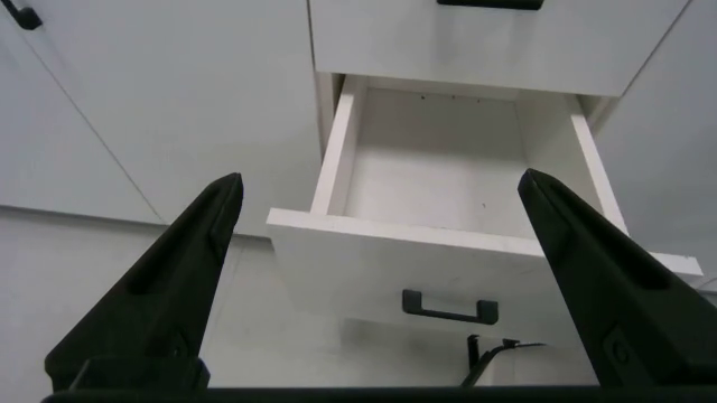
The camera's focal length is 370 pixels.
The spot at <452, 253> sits 0.314 metres from the camera.
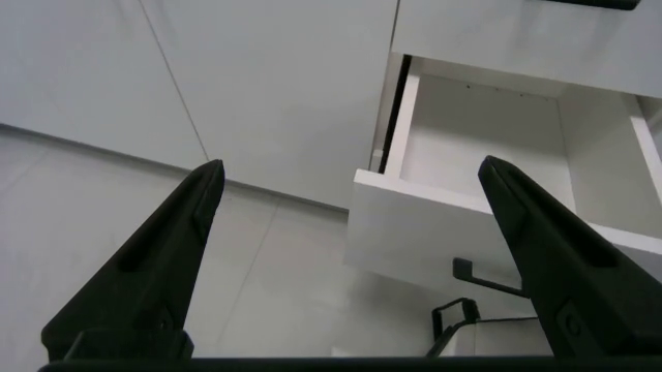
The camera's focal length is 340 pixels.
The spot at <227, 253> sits 0.847 metres from the camera.
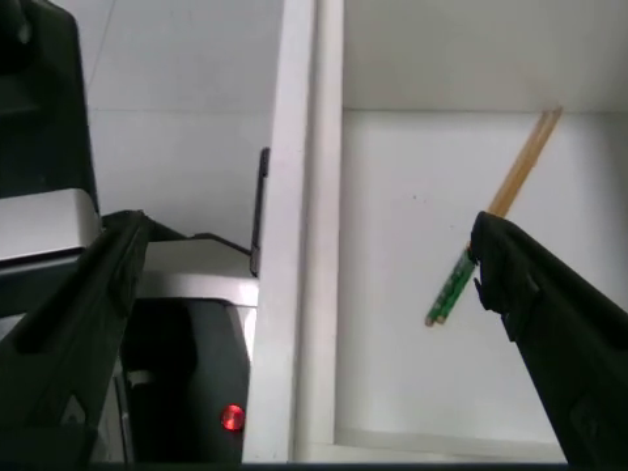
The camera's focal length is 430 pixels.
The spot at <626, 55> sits 0.337 metres from the camera.
